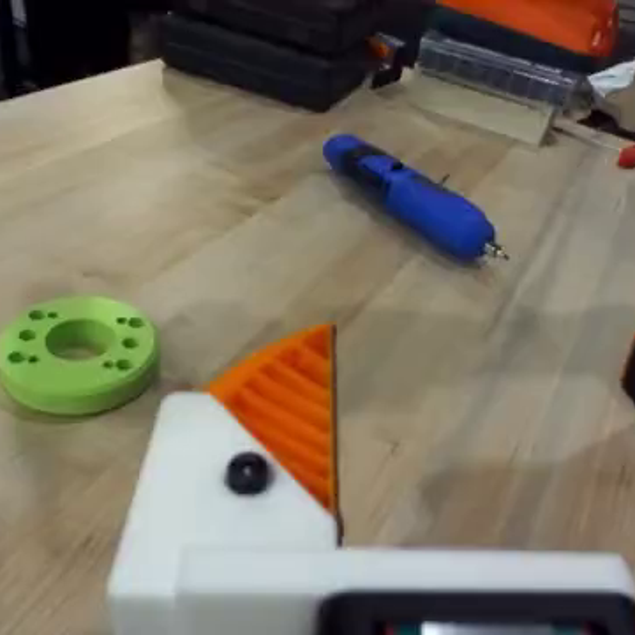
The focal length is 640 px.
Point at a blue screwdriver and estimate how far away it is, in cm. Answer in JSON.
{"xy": [433, 210], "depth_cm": 54.7}
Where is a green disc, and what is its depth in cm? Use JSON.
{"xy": [76, 350], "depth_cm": 39.1}
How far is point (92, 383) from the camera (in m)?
0.348
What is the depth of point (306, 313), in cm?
46.1
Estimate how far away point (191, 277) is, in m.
0.472
